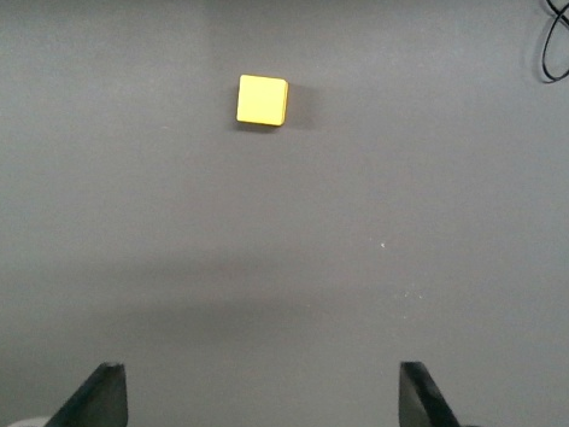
1. Give me the depth of the surface at (x=562, y=197). [inches] Number only.
22.1
2. What's the z-distance of the surface at (x=404, y=356) from the camera? [inches] Number only.
24.3
3. Check whether the distance from the camera to the surface at (x=332, y=22) is below 50 inches.
Yes
4. what's the real distance the surface at (x=502, y=111) to the surface at (x=562, y=197)
[inches] Number only.
5.1
